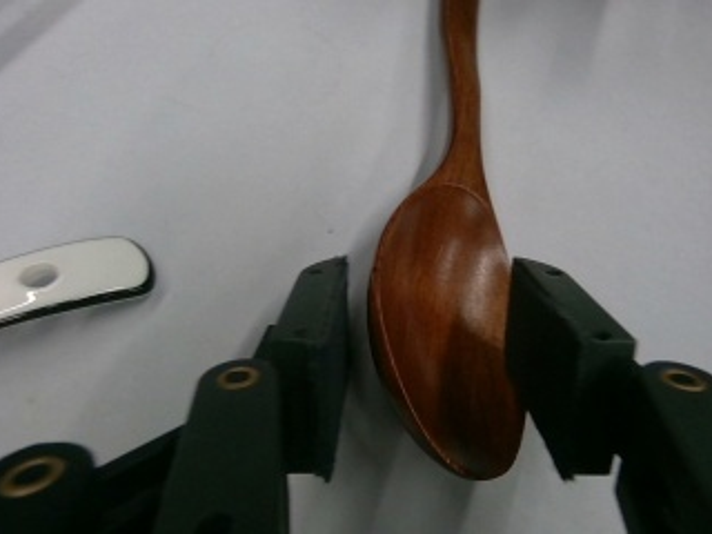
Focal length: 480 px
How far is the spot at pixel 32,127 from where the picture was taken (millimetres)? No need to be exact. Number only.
132
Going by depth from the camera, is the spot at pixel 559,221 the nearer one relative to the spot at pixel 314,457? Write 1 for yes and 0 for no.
0
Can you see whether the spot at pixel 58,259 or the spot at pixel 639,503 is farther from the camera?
spot at pixel 58,259
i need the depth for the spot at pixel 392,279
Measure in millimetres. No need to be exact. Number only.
95
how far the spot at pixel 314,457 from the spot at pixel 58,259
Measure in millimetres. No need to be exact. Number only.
72
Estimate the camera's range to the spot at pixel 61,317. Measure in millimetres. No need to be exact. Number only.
110
